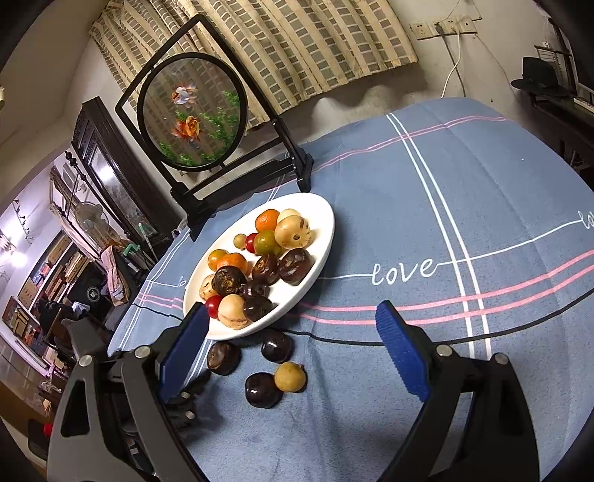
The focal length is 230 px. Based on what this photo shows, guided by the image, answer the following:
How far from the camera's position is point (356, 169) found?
37.1 centimetres

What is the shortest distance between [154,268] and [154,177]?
50.08 inches

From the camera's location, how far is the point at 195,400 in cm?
20.6

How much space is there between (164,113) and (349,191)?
0.465 metres

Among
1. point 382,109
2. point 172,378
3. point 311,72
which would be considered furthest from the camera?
point 382,109

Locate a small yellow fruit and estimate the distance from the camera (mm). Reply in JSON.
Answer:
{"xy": [290, 376], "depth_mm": 165}

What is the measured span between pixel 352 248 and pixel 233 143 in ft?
1.200

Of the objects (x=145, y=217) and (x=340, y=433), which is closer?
(x=340, y=433)

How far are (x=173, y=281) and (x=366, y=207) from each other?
16.80 inches

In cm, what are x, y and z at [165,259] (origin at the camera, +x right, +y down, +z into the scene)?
(-35.6, 4.9, 55.6)

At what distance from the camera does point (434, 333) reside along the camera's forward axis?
0.140 metres

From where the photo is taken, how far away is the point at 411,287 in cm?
18.1

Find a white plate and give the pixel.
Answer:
[319,237]

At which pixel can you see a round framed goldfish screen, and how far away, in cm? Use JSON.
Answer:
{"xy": [193, 111], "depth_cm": 41.6}

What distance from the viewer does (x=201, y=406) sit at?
196 mm

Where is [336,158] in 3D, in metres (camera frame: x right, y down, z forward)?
(0.089, -0.174, 0.448)

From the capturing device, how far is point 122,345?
378 millimetres

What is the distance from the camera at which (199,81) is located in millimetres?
365

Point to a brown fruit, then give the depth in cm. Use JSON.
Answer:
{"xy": [224, 358], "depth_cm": 21.3}

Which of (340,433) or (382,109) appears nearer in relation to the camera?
(340,433)

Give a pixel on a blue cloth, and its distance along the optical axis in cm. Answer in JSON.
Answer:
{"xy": [446, 223], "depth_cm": 19.8}

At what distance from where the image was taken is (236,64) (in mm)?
335
